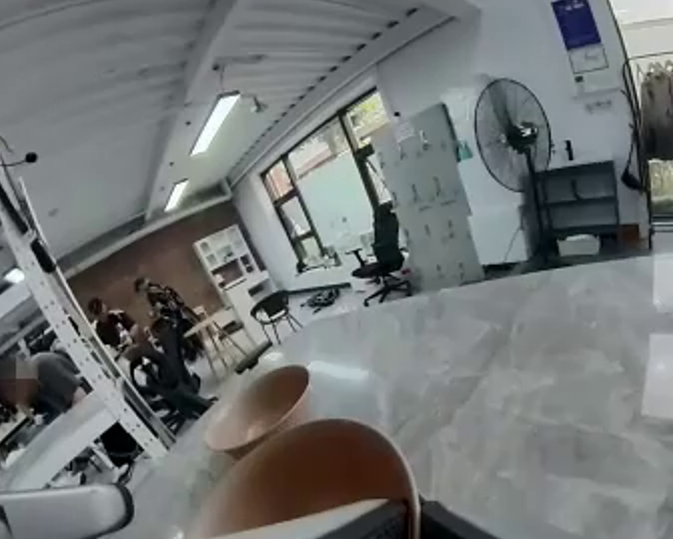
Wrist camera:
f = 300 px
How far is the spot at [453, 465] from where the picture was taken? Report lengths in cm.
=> Approx. 16.0 cm
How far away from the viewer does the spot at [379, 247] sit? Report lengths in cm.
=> Approx. 379.8 cm
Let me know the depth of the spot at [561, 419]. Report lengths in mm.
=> Approx. 148 mm
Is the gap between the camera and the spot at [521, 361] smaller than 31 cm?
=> Yes
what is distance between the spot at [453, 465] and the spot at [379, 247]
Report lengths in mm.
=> Approx. 3688 mm
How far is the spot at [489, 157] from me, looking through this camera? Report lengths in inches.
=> Approx. 94.0 in
